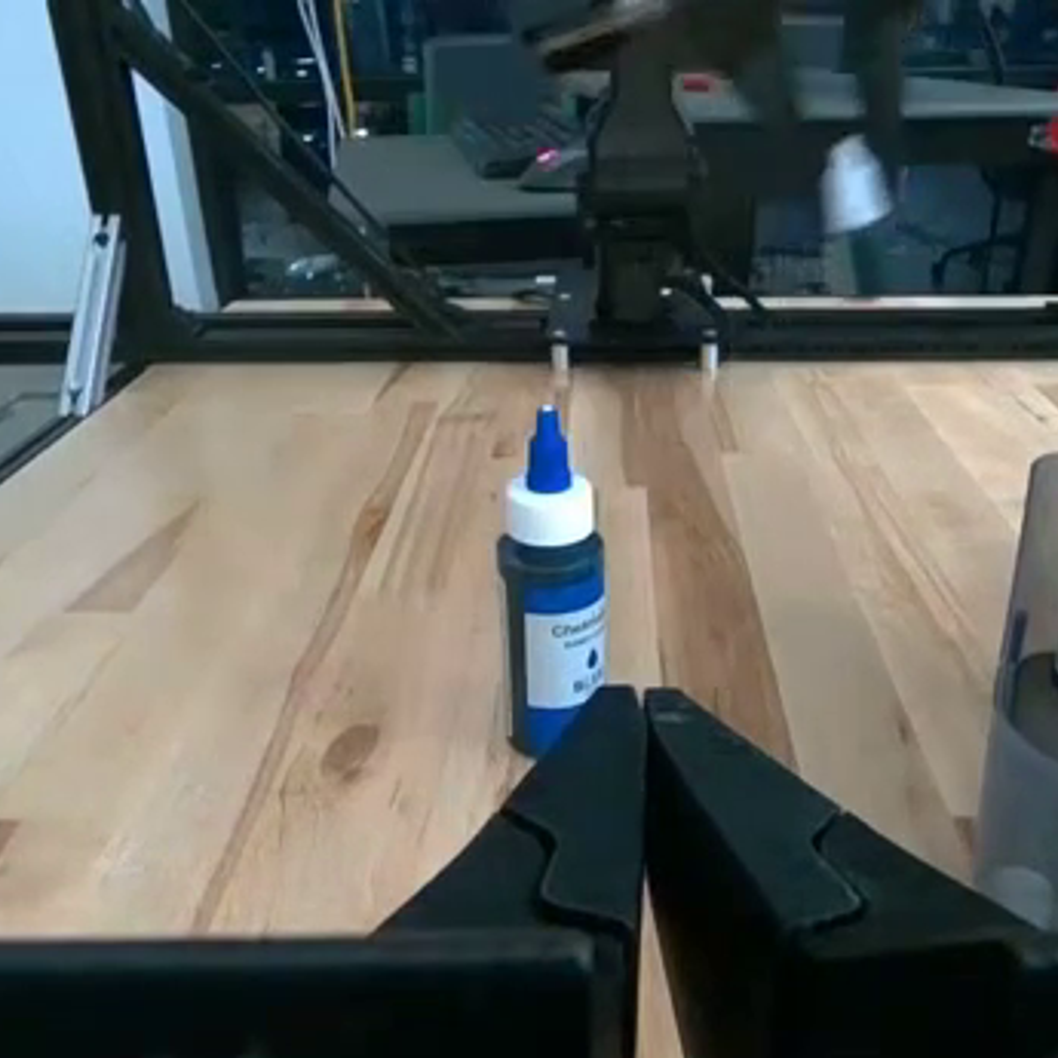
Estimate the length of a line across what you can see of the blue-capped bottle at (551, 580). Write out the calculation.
Real size ≈ 3.2 cm
Opposite edges: (503, 584), (603, 576)
Apparent size = sqrt((603 - 503)^2 + (584 - 576)^2) = 100 px
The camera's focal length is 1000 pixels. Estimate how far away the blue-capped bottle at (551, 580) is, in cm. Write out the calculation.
Depth = focal length * real size / apparent size = 1000 * 3.2 / 100 = 32.0 cm
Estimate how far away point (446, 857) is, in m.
0.304
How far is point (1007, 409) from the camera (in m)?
0.634
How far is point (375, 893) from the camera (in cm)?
29.2
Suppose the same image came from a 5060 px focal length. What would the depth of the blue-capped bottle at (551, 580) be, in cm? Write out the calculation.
Depth = focal length * real size / apparent size = 5060 * 3.2 / 100 = 161.9 cm
